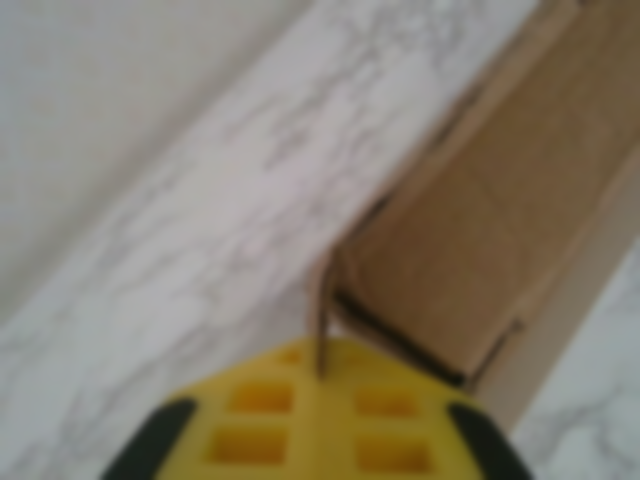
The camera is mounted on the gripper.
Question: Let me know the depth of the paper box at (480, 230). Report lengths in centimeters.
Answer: Looks like 9.5 cm.

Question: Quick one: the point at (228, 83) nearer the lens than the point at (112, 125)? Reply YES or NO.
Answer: NO

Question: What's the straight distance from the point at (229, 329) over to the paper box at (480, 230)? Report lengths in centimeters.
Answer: About 25.4 cm.

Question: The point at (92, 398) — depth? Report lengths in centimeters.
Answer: I'd say 32.4 cm.

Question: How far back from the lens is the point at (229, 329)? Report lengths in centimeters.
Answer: Its depth is about 31.1 cm.

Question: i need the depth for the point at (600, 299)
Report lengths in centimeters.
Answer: I'd say 22.4 cm.

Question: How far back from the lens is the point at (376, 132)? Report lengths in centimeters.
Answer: Around 37.3 cm.

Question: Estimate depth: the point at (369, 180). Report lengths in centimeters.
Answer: About 34.2 cm.

